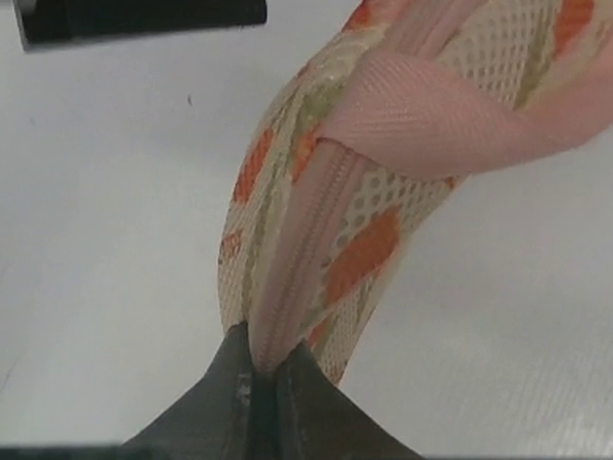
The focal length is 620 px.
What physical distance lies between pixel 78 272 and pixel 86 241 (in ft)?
0.073

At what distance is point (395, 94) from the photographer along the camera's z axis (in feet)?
0.415

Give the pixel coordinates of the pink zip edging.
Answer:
(294, 266)

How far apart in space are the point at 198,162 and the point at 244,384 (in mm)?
313

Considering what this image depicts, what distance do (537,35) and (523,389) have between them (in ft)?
0.702

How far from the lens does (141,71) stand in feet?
1.412

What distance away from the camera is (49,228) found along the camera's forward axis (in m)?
0.424

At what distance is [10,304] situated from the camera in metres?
0.420

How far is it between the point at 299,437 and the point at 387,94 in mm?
73

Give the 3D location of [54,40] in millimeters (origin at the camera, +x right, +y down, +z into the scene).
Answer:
(-76, -57, 186)

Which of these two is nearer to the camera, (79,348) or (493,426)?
(493,426)

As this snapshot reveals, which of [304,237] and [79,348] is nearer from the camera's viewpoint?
[304,237]

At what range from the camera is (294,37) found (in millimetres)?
401

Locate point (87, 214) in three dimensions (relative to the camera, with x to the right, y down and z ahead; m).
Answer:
(-0.151, -0.011, 0.417)

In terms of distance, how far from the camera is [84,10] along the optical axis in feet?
0.612

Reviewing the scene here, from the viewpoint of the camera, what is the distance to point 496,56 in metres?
0.143

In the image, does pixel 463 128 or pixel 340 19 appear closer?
pixel 463 128

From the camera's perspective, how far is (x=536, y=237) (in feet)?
1.088
